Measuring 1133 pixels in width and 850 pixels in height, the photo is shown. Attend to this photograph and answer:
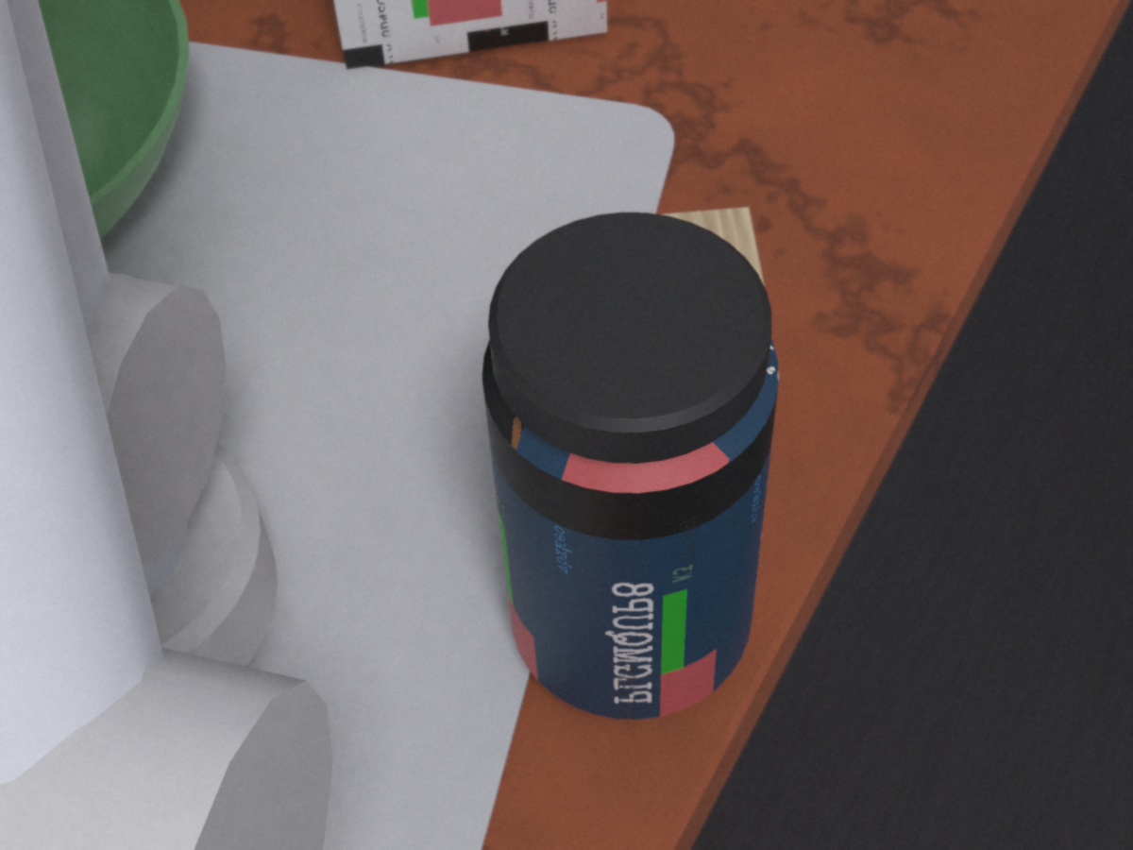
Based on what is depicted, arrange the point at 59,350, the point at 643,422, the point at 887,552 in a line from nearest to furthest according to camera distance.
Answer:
the point at 59,350 < the point at 643,422 < the point at 887,552

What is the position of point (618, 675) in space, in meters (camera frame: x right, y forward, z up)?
(0.013, 0.427, -0.062)

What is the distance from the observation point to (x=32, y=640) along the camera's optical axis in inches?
9.06

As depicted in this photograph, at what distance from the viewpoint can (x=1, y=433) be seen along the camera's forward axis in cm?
22.4

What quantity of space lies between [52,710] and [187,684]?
2.0cm

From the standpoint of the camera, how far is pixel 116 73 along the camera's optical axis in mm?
574

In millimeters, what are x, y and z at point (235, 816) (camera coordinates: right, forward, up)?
(-46, 239, -54)

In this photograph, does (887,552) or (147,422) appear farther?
(887,552)

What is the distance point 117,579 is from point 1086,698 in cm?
119.4

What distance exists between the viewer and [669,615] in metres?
0.404

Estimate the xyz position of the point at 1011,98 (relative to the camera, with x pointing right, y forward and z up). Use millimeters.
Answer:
(150, 584, 110)

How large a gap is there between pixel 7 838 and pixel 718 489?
18.1 centimetres

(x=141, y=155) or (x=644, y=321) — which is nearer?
(x=644, y=321)

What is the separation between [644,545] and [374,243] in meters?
0.210

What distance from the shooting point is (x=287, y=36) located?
61.4cm

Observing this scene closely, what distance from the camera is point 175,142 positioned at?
582 millimetres

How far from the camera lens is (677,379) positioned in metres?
0.352

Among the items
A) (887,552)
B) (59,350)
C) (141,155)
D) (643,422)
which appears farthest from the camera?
(887,552)

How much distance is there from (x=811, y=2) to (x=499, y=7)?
0.113m

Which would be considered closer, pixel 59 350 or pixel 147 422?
pixel 59 350

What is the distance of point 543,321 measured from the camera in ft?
1.186

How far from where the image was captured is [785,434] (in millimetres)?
506

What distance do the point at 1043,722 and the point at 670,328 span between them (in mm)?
1046
